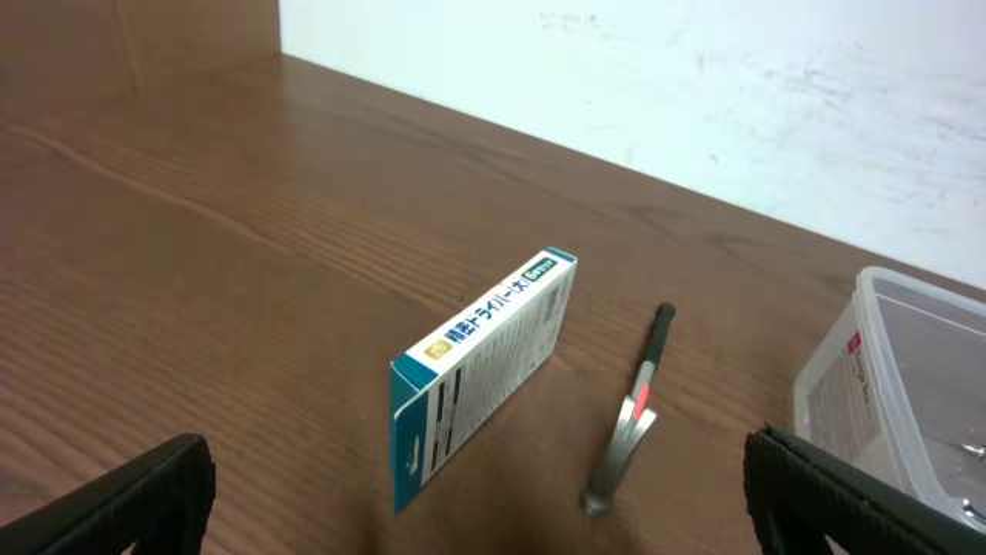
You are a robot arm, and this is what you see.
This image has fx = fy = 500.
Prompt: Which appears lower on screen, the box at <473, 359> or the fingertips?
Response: The fingertips.

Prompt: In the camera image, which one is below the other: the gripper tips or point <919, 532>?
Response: Point <919, 532>.

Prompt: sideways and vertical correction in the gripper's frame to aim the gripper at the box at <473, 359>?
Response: 1.0 cm to the left and 6.2 cm down.

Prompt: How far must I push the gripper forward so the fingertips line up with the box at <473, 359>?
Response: 11.9 cm.

